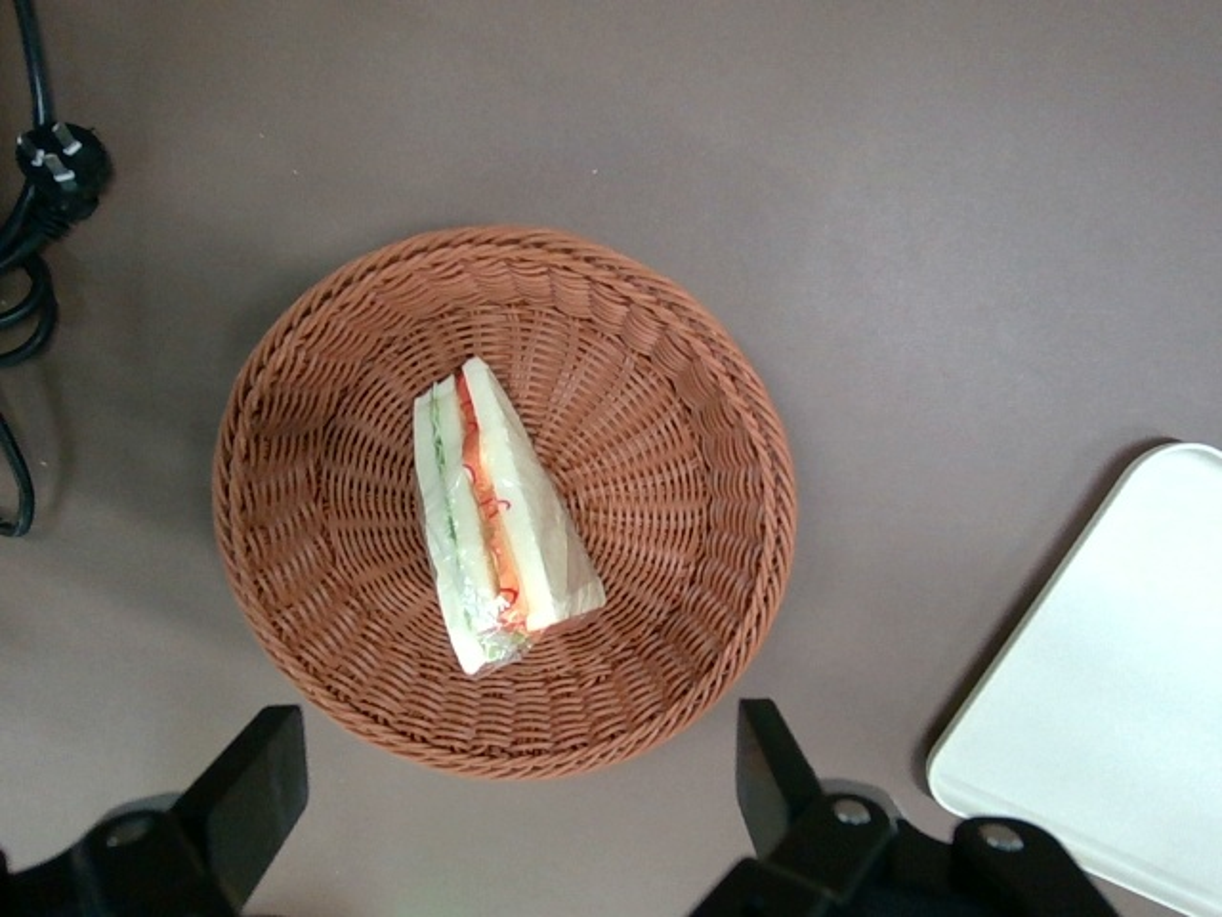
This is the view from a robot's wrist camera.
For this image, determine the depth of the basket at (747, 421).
35.0 centimetres

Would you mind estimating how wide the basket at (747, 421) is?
28.6 centimetres

